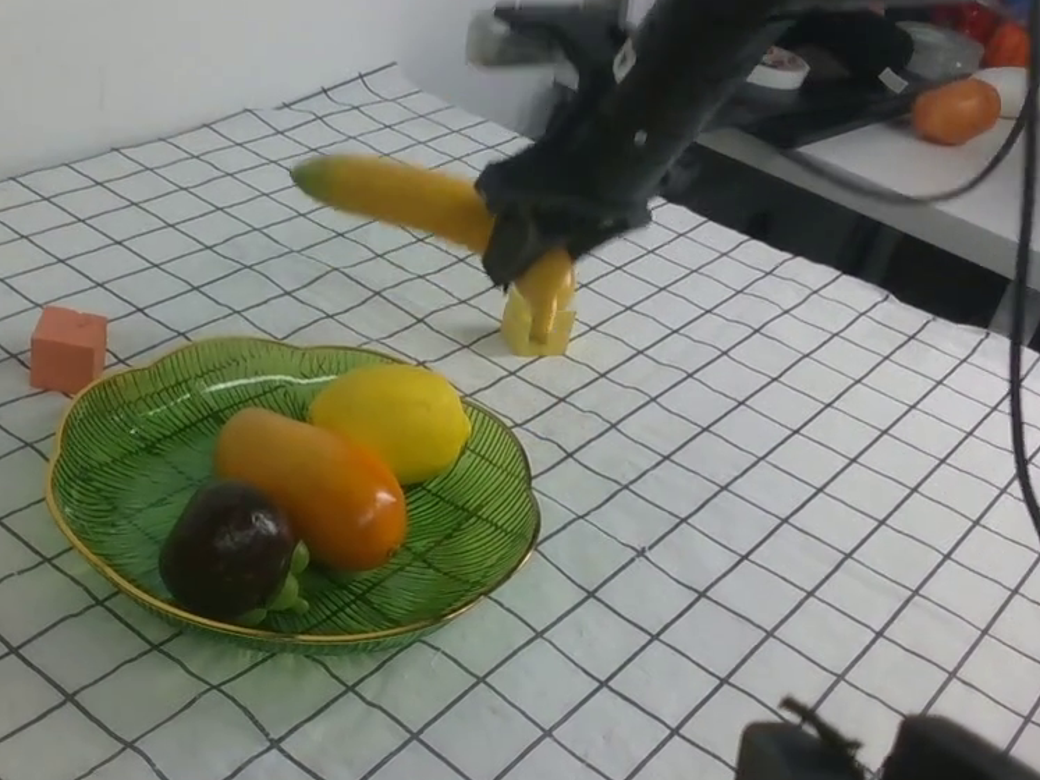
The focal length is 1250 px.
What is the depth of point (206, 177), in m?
1.042
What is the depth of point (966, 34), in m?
1.708
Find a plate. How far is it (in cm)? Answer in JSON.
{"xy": [130, 468], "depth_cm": 69.2}
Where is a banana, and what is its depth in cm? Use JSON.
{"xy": [428, 190], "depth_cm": 65.0}
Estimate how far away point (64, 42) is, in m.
0.956
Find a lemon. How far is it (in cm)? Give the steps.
Position in the image: (390, 406)
Edges: (343, 376), (459, 456)
Span in the image = sqrt((459 - 343)^2 + (456 - 376)^2) = 141 px
Physical span: about 7.7 cm
Depth = focal length * physical span / span in the image = 1250 * 7.7 / 141 = 68.3 cm
